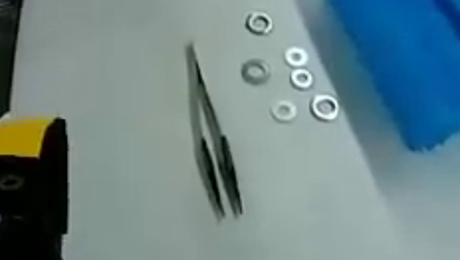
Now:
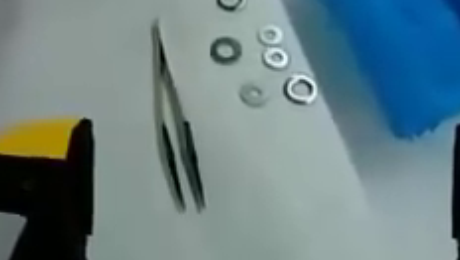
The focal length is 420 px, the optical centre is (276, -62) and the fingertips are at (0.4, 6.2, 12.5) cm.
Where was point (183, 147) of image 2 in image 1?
[220, 160]
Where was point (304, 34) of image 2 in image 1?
[326, 57]
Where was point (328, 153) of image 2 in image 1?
[350, 166]
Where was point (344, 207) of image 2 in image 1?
[364, 217]
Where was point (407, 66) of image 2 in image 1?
[424, 88]
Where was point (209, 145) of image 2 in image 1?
[244, 159]
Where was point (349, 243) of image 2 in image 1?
[371, 247]
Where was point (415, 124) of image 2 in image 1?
[427, 139]
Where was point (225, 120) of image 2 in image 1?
[257, 135]
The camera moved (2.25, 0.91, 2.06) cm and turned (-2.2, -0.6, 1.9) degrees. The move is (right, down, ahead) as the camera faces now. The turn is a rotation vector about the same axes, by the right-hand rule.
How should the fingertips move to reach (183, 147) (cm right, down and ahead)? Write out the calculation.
Match in image 1: (220, 160)
Lens distortion: too large to triangulate
Depth by eye ≈ 19.6 cm
Right of the camera ≈ -4.9 cm
Down from the camera ≈ 10.9 cm
From the fingertips = (right, down, depth) − fingertips = (-4.9, 10.9, 19.6) − (0.4, 6.2, 12.5) = (-5.3, 4.7, 7.1) cm
If I closed now, would that point be between the fingertips? no
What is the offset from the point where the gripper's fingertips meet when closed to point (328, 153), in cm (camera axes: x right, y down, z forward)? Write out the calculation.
Match in image 1: (350, 166)
Lens distortion: too large to triangulate
Depth by eye ≈ 20.2 cm
Right of the camera ≈ 2.7 cm
Down from the camera ≈ 11.5 cm
From the fingertips = (right, down, depth) − fingertips = (2.7, 11.5, 20.2) − (0.4, 6.2, 12.5) = (2.3, 5.3, 7.7) cm
If I closed now, would that point be between the fingertips? no
